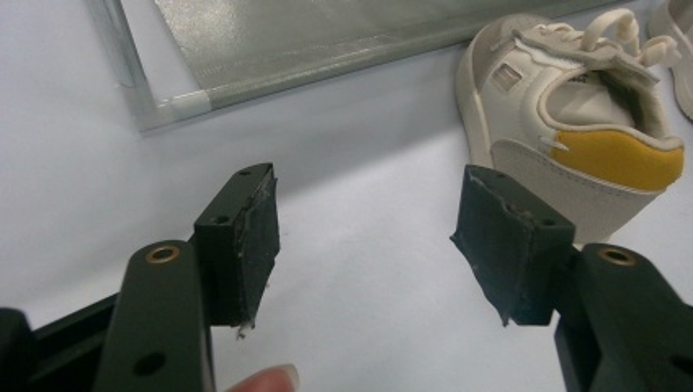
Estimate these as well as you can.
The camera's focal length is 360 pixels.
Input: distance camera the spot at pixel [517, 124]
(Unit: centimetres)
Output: Approx. 15.1 centimetres.
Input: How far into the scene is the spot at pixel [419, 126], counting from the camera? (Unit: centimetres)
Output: Approx. 20.4 centimetres.
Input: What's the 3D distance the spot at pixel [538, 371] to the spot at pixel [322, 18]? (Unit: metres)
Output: Approx. 0.233 metres.
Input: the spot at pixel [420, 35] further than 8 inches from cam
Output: Yes.
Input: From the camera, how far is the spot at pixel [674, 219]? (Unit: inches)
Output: Approx. 7.9 inches.
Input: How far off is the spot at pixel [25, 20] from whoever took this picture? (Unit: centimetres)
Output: Approx. 19.0 centimetres.
